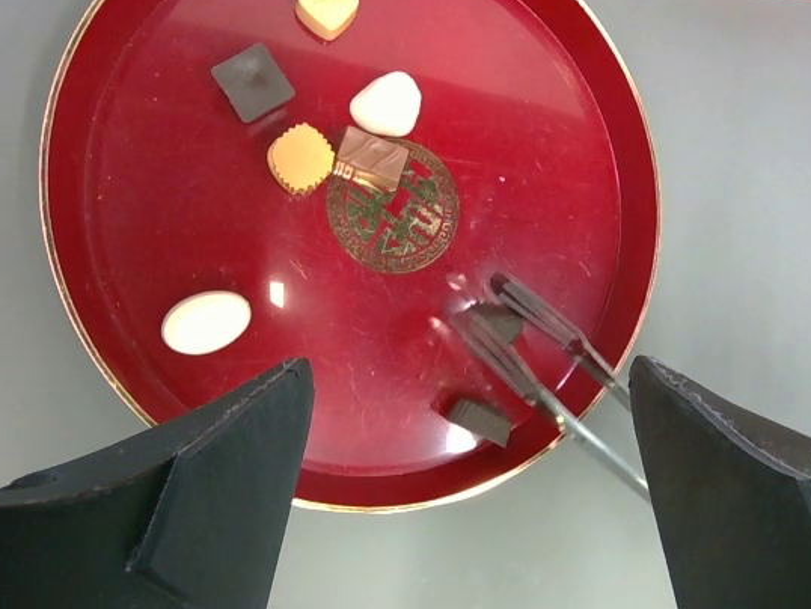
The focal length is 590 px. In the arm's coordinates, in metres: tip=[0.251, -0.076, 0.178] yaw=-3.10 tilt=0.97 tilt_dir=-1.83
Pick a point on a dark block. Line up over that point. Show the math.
Dark block: pixel (480, 419)
Spot straight below the gripper: (350, 346)
Gap right in the image ≈ 0.063 m
Gap up in the image ≈ -0.039 m
Image right, in the arm's axes = (cos(yaw), sin(yaw)) = (cos(-3.10), sin(-3.10)) = (-0.999, -0.042)
Image up, in the arm's axes = (-sin(yaw), cos(yaw)) = (0.042, -0.999)
Move = gap right * image right + gap up * image up = 0.063 * (-0.999, -0.042) + (-0.039) * (0.042, -0.999) = (-0.065, 0.036) m
New position = tip + move = (0.251, -0.076) + (-0.065, 0.036) = (0.186, -0.040) m
Length of the move = sqrt((-0.065)^2 + 0.036^2) = 0.074 m
Lined up before the move (within 0.02 m)? 0.074 >= 0.02, so no
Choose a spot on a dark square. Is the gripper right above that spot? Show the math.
Dark square: pixel (252, 83)
Spot straight below the gripper: (350, 346)
Gap right in the image ≈ -0.049 m
Gap up in the image ≈ 0.119 m
Image right, in the arm's axes = (cos(yaw), sin(yaw)) = (cos(-3.10), sin(-3.10)) = (-0.999, -0.042)
Image up, in the arm's axes = (-sin(yaw), cos(yaw)) = (0.042, -0.999)
Move = gap right * image right + gap up * image up = -0.049 * (-0.999, -0.042) + 0.119 * (0.042, -0.999) = (0.054, -0.117) m
New position = tip + move = (0.251, -0.076) + (0.054, -0.117) = (0.305, -0.193) m
Length of the move = sqrt(0.054^2 + (-0.117)^2) = 0.129 m
Lined up (within 0.02 m)? 0.129 >= 0.02, so no
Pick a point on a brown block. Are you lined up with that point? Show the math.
Brown block: pixel (371, 160)
Spot straight below the gripper: (350, 346)
Gap right in the image ≈ 0.008 m
Gap up in the image ≈ 0.093 m
Image right, in the arm's axes = (cos(yaw), sin(yaw)) = (cos(-3.10), sin(-3.10)) = (-0.999, -0.042)
Image up, in the arm's axes = (-sin(yaw), cos(yaw)) = (0.042, -0.999)
Move = gap right * image right + gap up * image up = 0.008 * (-0.999, -0.042) + 0.093 * (0.042, -0.999) = (-0.004, -0.093) m
New position = tip + move = (0.251, -0.076) + (-0.004, -0.093) = (0.247, -0.169) m
Length of the move = sqrt((-0.004)^2 + (-0.093)^2) = 0.093 m
Lined up (within 0.02 m)? 0.093 >= 0.02, so no
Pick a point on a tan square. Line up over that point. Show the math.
Tan square: pixel (326, 3)
Spot straight below the gripper: (350, 346)
Gap right in the image ≈ -0.016 m
Gap up in the image ≈ 0.165 m
Image right, in the arm's axes = (cos(yaw), sin(yaw)) = (cos(-3.10), sin(-3.10)) = (-0.999, -0.042)
Image up, in the arm's axes = (-sin(yaw), cos(yaw)) = (0.042, -0.999)
Move = gap right * image right + gap up * image up = -0.016 * (-0.999, -0.042) + 0.165 * (0.042, -0.999) = (0.023, -0.164) m
New position = tip + move = (0.251, -0.076) + (0.023, -0.164) = (0.274, -0.240) m
Length of the move = sqrt(0.023^2 + (-0.164)^2) = 0.166 m
Lined up before the move (within 0.02 m)? 0.166 >= 0.02, so no
